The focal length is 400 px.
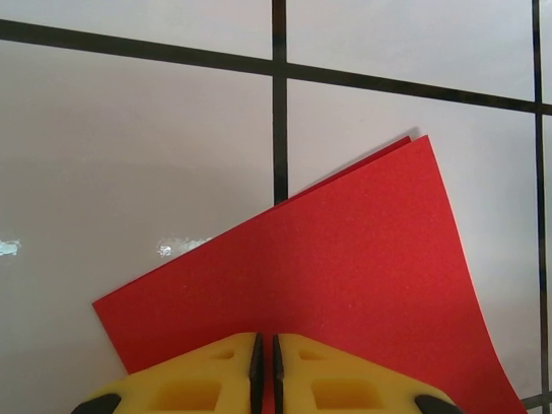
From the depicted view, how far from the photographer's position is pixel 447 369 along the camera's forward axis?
120 mm

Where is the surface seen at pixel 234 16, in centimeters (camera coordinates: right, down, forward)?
(-1.0, -4.6, 9.5)

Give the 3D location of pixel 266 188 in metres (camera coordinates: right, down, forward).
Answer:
(-0.002, -0.005, 0.098)

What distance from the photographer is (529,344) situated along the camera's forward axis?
0.137 metres

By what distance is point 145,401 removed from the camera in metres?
0.062

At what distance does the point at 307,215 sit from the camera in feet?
0.334

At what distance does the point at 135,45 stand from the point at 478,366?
0.433 ft

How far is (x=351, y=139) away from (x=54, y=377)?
0.290 ft

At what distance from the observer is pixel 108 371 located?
8.2 centimetres

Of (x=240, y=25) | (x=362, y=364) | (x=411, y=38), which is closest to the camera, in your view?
(x=362, y=364)

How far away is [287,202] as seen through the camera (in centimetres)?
10.0

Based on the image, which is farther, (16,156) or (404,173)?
(404,173)

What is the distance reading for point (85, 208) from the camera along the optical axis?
0.081 meters

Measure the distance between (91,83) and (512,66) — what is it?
0.132 metres

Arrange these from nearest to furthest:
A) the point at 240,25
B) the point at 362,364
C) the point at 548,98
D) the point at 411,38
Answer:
the point at 362,364
the point at 240,25
the point at 411,38
the point at 548,98

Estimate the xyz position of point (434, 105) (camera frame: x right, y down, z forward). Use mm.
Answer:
(48, -31, 121)

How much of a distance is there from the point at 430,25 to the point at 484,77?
0.085 feet

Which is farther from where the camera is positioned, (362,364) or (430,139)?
(430,139)

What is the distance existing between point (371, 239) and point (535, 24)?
102 mm

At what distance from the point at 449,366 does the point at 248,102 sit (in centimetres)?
9.6

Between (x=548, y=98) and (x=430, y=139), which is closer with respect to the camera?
(x=430, y=139)

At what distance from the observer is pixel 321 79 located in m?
0.105

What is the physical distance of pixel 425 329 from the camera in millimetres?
117
